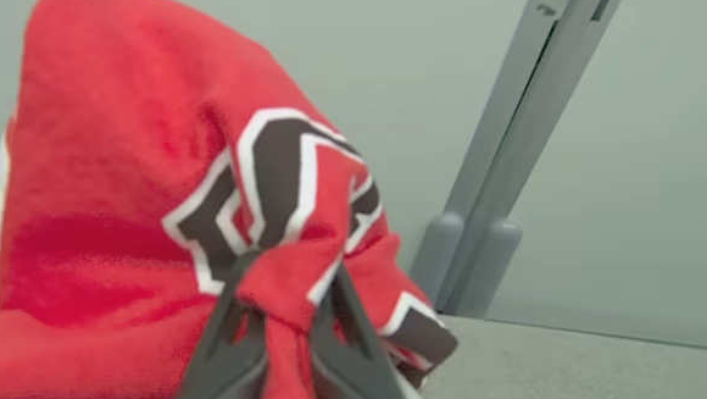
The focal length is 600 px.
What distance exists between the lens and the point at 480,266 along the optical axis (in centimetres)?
71.3

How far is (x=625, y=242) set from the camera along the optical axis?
70.5 centimetres

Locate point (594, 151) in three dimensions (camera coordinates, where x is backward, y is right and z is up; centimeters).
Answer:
(-63.1, 23.7, 4.6)

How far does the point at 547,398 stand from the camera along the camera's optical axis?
335 millimetres

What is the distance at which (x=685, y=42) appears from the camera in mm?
565

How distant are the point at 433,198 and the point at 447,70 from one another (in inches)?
5.73

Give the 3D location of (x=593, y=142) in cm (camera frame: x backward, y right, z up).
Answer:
(-62.4, 23.3, 5.5)

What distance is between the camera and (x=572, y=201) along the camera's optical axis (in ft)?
2.191

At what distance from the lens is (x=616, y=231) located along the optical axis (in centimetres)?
69.6

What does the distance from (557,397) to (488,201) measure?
0.344 m

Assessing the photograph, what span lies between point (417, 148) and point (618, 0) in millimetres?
208

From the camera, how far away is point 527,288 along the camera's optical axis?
0.743m

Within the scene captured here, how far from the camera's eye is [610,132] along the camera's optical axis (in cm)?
61.8

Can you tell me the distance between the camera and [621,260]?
72.1 cm

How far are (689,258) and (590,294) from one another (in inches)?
4.36

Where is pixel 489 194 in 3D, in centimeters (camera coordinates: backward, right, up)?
(-65.7, 14.3, 0.4)

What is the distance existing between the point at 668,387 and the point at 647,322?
45.8 centimetres
